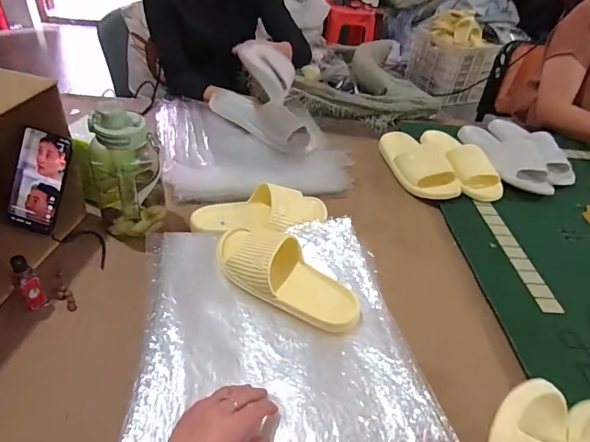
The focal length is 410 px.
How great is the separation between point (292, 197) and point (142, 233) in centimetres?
26.8

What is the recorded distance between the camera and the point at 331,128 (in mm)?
1090

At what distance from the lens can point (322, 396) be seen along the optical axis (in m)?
0.507

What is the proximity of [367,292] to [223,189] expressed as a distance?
1.096 ft

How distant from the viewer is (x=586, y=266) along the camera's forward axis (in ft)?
2.510

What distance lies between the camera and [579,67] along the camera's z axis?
1119 mm

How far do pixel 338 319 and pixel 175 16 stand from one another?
3.276ft

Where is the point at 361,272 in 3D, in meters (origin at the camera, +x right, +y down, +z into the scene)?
(0.106, 0.083, 0.663)

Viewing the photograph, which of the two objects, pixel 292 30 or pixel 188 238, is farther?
pixel 292 30

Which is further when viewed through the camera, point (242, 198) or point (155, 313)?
point (242, 198)

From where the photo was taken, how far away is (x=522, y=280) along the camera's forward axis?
71.1 cm

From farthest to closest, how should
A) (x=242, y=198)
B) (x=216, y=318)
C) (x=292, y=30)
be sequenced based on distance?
(x=292, y=30) → (x=242, y=198) → (x=216, y=318)

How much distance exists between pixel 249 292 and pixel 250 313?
0.108ft

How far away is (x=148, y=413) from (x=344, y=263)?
355 mm

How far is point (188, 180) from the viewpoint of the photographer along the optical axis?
76.5 cm

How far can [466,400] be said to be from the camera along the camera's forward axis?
1.809 ft

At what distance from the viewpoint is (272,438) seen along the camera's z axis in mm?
467

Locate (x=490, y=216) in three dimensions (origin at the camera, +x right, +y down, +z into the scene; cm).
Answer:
(40.0, -0.8, 84.8)

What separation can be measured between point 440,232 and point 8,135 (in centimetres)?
76.5

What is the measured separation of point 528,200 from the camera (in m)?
0.903

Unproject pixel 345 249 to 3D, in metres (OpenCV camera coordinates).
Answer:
(0.085, 0.047, 0.692)

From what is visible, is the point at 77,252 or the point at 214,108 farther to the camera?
the point at 214,108

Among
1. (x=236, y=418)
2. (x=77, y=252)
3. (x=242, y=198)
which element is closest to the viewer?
(x=236, y=418)
